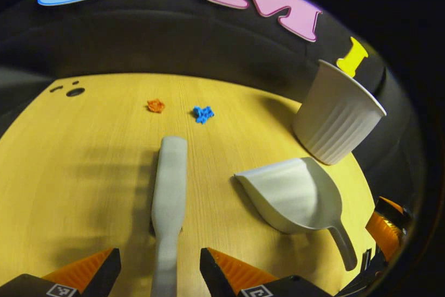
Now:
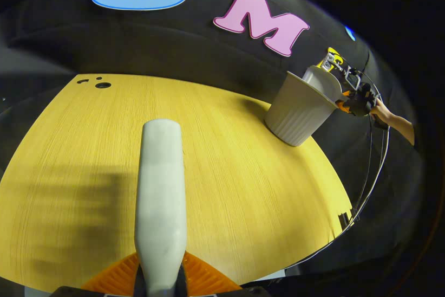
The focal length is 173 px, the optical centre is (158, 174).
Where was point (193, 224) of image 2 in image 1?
hidden
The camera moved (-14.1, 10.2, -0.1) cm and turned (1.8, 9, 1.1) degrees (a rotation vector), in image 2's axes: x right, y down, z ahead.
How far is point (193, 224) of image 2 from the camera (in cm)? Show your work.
Same point in image 1: hidden, so can't triangulate
Estimated depth ~ 26.5 cm
